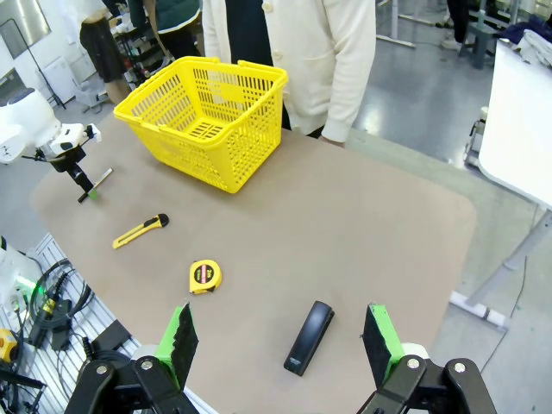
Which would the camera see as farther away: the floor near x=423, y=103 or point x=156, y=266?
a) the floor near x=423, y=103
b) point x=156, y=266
a) the floor near x=423, y=103
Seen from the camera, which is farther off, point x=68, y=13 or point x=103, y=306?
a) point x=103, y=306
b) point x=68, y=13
b) point x=68, y=13
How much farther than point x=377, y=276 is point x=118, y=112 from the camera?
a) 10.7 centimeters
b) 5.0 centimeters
a) 10.7 centimeters
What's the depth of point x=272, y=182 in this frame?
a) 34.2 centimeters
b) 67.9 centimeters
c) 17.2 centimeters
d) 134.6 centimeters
b) 67.9 centimeters
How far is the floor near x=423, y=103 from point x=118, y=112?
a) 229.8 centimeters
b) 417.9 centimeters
a) 229.8 centimeters
